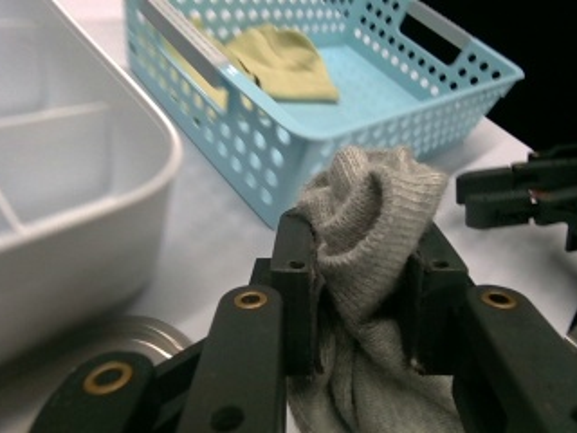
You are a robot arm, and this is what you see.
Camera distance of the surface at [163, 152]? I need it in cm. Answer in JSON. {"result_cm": 16.7}
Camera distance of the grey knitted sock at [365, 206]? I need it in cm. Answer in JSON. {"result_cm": 8.3}
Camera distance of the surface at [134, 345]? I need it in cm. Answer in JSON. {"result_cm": 17.5}
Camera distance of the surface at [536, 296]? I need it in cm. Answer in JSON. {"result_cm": 27.3}
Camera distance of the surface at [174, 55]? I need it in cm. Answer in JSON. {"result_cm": 28.1}
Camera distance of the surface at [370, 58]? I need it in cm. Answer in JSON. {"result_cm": 45.4}
